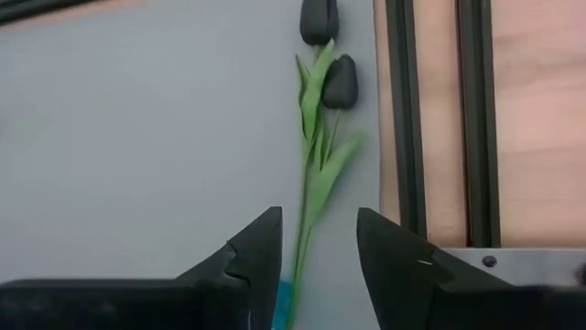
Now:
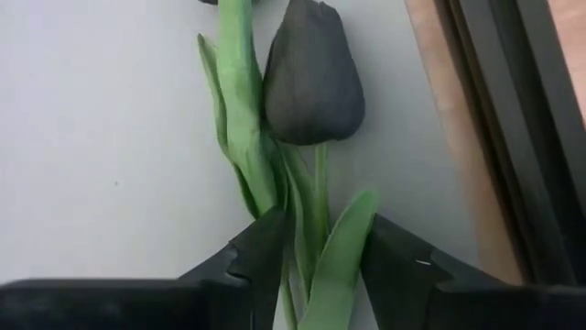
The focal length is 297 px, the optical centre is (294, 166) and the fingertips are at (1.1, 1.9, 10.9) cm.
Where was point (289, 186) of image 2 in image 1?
[320, 126]
